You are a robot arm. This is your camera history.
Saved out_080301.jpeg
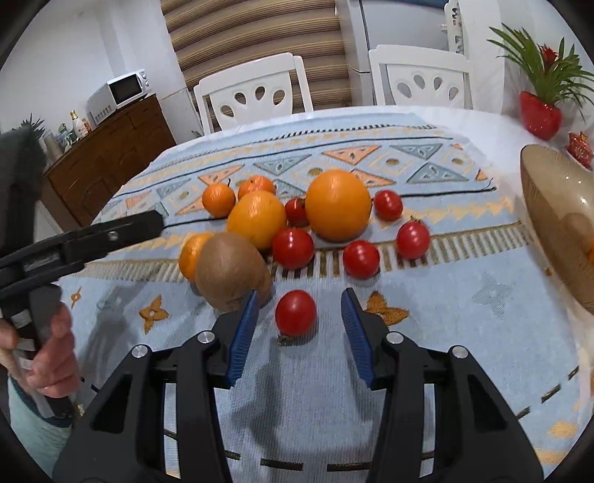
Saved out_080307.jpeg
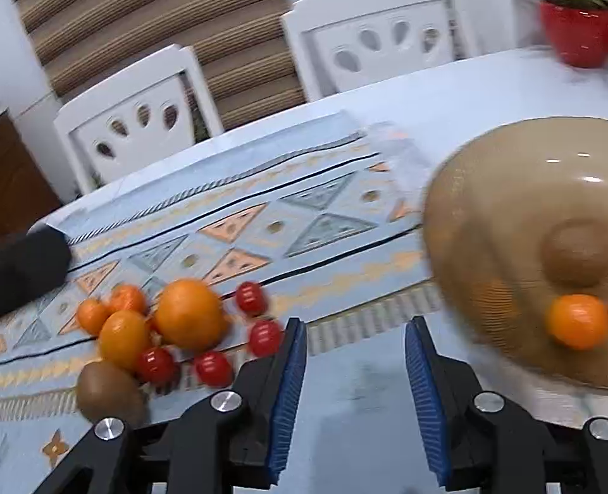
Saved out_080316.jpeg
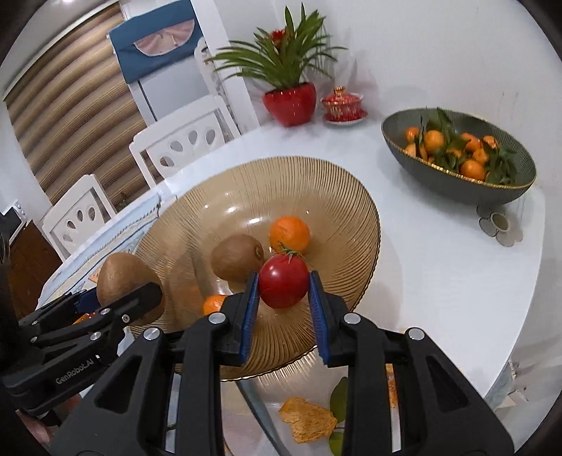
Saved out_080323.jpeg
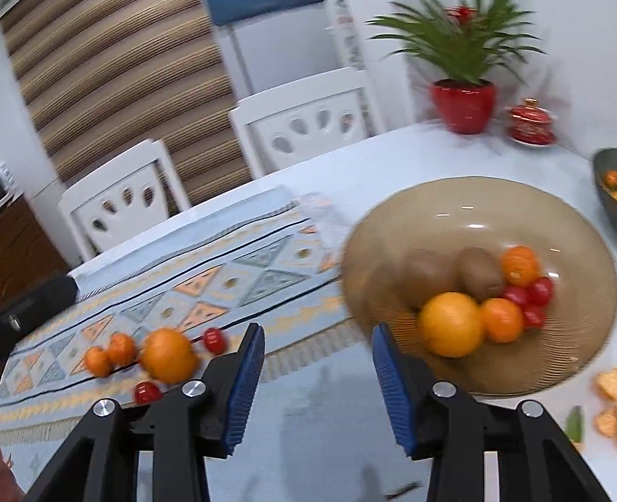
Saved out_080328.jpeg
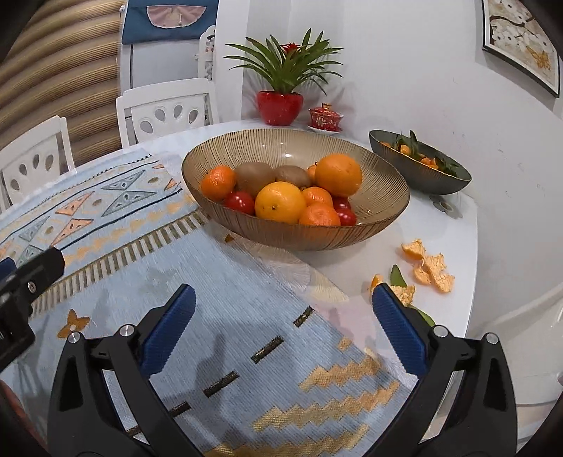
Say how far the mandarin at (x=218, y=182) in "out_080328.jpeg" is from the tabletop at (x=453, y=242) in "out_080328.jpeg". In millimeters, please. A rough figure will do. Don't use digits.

three hundred fifty-three millimetres

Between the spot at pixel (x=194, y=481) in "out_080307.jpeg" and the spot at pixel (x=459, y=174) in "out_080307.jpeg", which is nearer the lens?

the spot at pixel (x=194, y=481) in "out_080307.jpeg"

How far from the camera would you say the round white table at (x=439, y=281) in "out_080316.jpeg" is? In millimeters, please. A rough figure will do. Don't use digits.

one hundred seventy-two millimetres

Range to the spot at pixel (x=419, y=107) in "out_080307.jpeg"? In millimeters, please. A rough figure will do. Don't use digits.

five hundred twenty-five millimetres

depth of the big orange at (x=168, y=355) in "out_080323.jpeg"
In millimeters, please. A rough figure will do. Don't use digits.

two hundred seventy-two millimetres

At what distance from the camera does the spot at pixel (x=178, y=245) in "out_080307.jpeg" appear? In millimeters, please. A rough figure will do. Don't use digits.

four hundred thirty-four millimetres

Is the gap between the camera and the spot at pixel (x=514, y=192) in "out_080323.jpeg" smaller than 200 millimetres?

no

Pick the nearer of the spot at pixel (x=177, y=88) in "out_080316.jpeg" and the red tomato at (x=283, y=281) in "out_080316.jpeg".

the red tomato at (x=283, y=281) in "out_080316.jpeg"

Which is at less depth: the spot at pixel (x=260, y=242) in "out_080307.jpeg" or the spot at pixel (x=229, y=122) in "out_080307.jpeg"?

the spot at pixel (x=260, y=242) in "out_080307.jpeg"

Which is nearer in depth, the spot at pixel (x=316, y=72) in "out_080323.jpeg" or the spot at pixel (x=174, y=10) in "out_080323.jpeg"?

the spot at pixel (x=316, y=72) in "out_080323.jpeg"

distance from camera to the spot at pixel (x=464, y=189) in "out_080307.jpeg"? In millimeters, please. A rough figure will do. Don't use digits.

three hundred three millimetres

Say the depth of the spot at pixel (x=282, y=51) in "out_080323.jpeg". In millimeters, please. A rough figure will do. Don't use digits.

nine hundred ninety-eight millimetres

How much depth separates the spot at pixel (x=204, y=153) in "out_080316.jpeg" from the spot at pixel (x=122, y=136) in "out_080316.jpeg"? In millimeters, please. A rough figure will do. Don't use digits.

six hundred fourteen millimetres

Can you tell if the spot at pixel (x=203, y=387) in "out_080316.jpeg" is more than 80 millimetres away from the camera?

no

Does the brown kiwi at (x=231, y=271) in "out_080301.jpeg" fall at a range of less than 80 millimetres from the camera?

no

